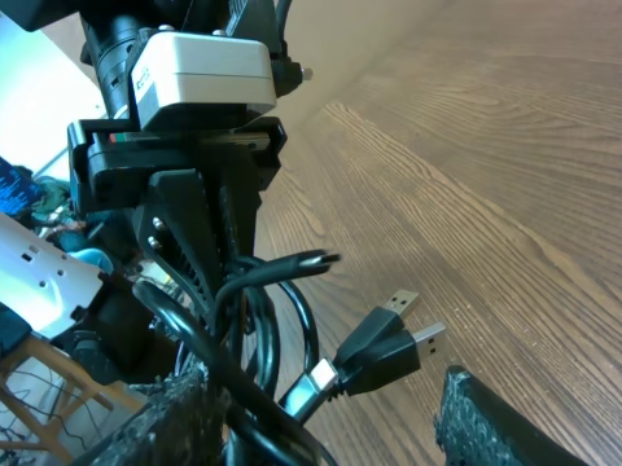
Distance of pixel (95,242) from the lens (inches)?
approx. 127.8 inches

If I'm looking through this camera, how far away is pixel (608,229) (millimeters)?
approx. 307 millimeters

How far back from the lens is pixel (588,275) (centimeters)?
approx. 29.4 centimeters

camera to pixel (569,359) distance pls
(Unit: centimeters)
approx. 26.5 centimeters

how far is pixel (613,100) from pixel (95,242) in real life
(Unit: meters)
approx. 3.436 meters

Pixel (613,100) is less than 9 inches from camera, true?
no

